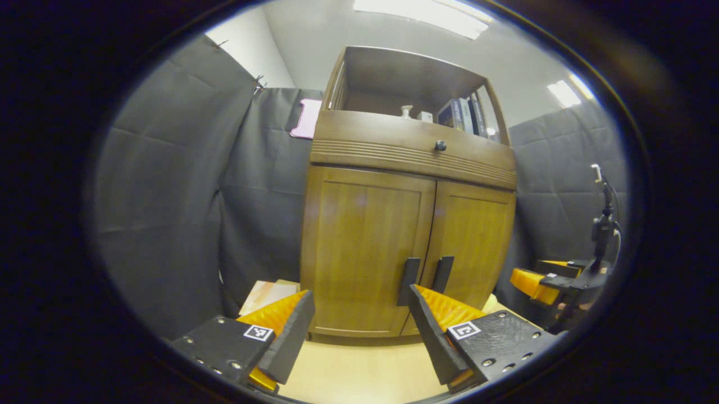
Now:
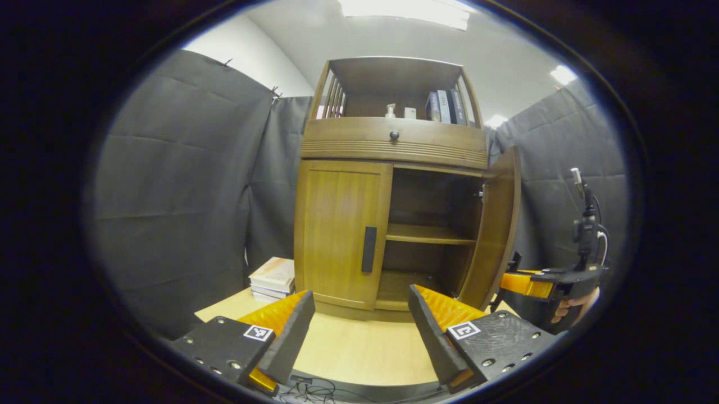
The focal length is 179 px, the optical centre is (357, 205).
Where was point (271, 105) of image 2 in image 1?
[253, 95]
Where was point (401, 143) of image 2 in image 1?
[443, 156]
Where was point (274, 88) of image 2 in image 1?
[259, 77]
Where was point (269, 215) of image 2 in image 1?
[245, 228]
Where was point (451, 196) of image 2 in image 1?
hidden
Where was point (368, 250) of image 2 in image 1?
[406, 283]
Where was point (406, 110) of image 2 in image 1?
[423, 114]
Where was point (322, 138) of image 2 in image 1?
[346, 136]
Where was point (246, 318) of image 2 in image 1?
on the gripper
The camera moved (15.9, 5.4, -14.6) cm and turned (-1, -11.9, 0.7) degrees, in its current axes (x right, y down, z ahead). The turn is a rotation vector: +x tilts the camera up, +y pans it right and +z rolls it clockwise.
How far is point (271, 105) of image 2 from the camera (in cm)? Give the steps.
Match in image 1: (253, 95)
Lens distortion: too large to triangulate
Estimated depth ≈ 112.2 cm
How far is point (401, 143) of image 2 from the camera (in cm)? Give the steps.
Match in image 1: (443, 156)
Lens distortion: too large to triangulate
Estimated depth ≈ 46.9 cm
